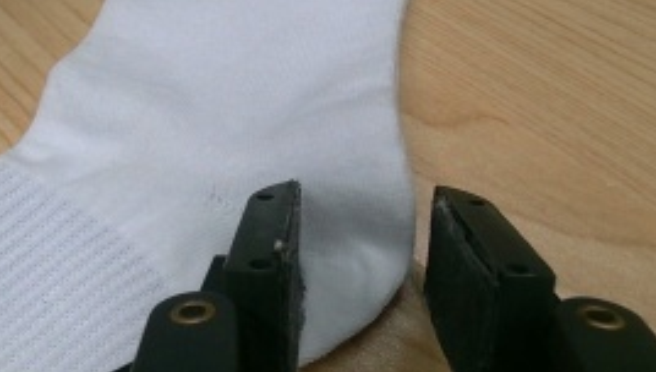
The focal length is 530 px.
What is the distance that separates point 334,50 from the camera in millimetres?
144

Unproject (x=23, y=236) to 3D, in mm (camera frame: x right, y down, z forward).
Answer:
(-68, 11, 116)

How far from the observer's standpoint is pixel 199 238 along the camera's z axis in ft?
0.341

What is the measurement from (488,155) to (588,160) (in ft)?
0.078

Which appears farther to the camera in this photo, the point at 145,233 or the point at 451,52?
the point at 451,52

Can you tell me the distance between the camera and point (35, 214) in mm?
119

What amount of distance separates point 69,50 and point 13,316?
76mm

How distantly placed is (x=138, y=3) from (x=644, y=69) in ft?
0.465

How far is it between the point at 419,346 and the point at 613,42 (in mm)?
103

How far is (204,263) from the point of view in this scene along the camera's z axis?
3.86 inches

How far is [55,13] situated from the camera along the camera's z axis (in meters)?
0.155

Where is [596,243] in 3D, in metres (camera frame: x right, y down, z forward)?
(0.058, 0.013, 0.115)

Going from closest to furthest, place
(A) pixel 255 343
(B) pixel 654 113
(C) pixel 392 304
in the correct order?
(A) pixel 255 343
(C) pixel 392 304
(B) pixel 654 113

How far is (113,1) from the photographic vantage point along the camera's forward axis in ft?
0.516

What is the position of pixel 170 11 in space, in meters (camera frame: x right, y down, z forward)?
(-0.045, -0.050, 0.154)

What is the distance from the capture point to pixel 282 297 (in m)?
0.072

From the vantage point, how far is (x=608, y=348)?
6.1 cm

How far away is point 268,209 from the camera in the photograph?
87mm

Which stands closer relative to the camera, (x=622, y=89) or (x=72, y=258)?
(x=72, y=258)

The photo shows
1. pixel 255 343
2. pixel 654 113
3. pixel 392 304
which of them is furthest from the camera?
pixel 654 113

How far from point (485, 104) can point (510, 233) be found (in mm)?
66

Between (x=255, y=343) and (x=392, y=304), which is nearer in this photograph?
(x=255, y=343)
